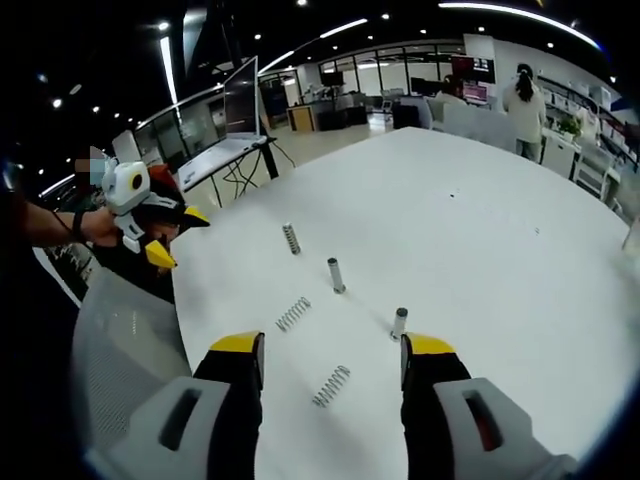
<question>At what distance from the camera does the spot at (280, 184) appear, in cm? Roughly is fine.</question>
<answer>Around 61 cm.</answer>
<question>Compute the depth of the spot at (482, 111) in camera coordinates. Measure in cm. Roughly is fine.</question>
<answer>That's 76 cm.</answer>
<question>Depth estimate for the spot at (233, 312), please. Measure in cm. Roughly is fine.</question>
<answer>It's roughly 29 cm from the lens.</answer>
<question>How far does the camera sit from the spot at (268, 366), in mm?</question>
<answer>I'd estimate 219 mm.</answer>
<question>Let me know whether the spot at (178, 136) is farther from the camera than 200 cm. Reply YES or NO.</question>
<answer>YES</answer>
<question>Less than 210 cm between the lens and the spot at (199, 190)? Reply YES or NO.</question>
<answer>NO</answer>
